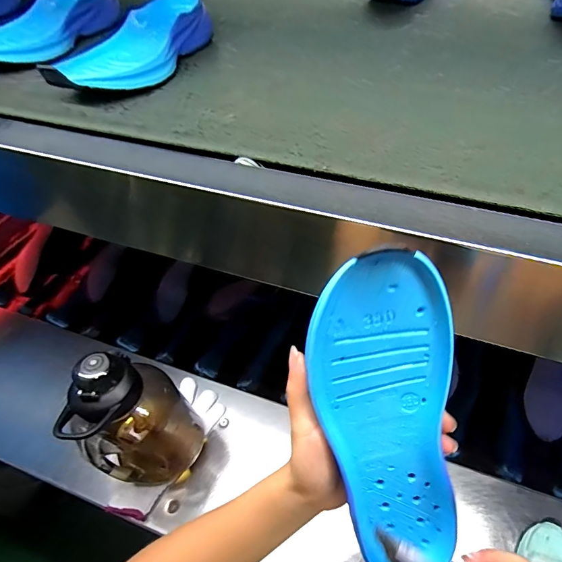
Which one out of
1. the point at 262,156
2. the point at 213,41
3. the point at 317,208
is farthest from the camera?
the point at 213,41

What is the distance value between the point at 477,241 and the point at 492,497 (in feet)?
1.402

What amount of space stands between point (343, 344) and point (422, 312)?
2.07 inches

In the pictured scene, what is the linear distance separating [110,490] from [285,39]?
657 mm

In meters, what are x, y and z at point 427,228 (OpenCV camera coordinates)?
(0.104, -0.035, 0.263)

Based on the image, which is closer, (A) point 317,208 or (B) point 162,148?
(A) point 317,208

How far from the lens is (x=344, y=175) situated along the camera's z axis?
0.333 meters

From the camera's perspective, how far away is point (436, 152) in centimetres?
33.2

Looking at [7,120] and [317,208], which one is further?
[7,120]

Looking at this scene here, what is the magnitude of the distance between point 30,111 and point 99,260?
1.546 feet

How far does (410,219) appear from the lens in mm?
271

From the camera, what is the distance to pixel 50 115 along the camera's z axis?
47.2 centimetres

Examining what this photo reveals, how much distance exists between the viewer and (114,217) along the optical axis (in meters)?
0.998

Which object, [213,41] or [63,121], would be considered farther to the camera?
[213,41]

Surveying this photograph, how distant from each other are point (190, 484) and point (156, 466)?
6.3 cm

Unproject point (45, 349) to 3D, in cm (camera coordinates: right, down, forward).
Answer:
(-42.8, 13.9, 80.4)

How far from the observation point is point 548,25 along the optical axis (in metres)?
0.498

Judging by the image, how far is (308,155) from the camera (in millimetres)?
356

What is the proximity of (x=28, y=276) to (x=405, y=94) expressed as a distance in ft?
2.881

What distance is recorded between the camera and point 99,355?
473mm

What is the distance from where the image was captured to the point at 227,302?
74.1 cm

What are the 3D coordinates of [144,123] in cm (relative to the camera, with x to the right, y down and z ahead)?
(-12.5, -14.8, 43.8)

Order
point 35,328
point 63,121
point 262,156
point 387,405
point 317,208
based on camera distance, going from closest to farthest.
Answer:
point 387,405 < point 317,208 < point 262,156 < point 63,121 < point 35,328
